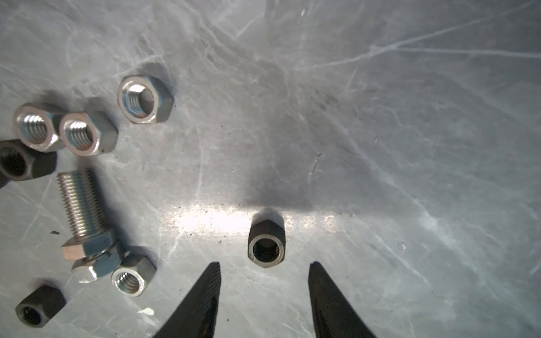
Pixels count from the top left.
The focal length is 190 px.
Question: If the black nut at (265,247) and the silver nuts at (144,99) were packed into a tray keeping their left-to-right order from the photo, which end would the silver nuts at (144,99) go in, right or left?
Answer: left

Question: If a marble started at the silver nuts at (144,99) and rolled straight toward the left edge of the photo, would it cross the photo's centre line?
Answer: no

